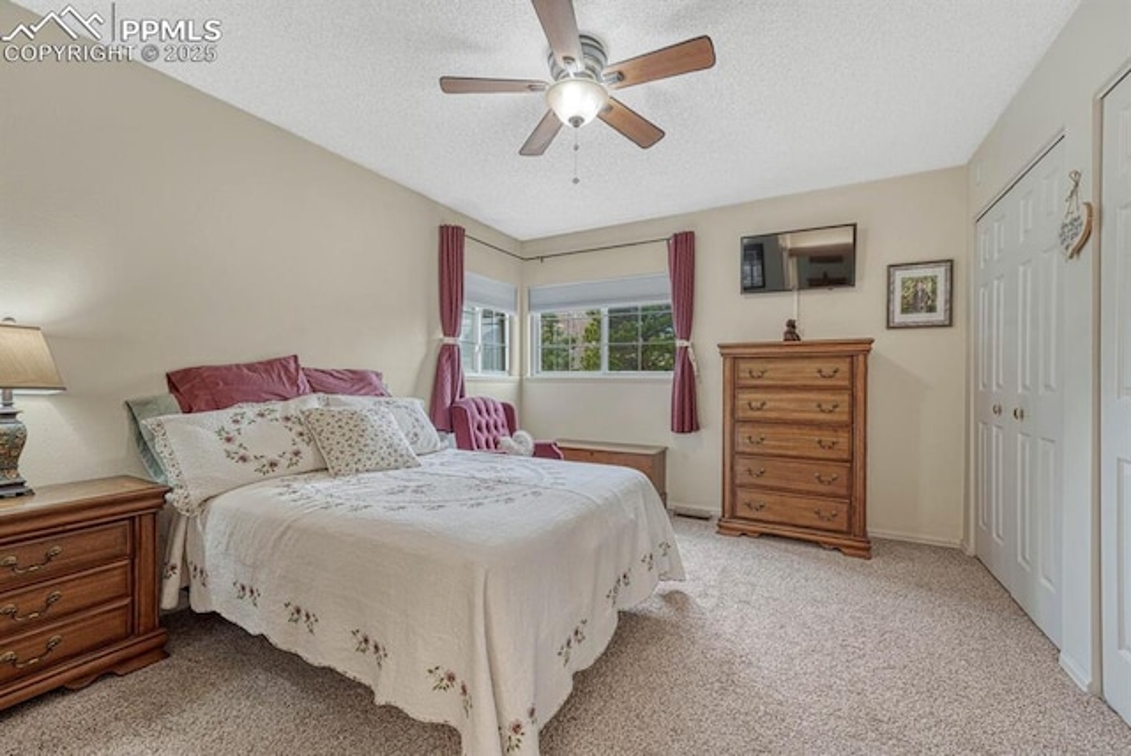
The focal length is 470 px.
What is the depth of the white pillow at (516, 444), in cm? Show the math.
Edge pixels: (498, 443), (534, 443)
Physical size ≈ 26.0 cm
Size in the image = 534 - 498 = 36 px
Distance from the camera = focal length × physical size / size in the image = 470 × 26.0 / 36 = 339.4 cm
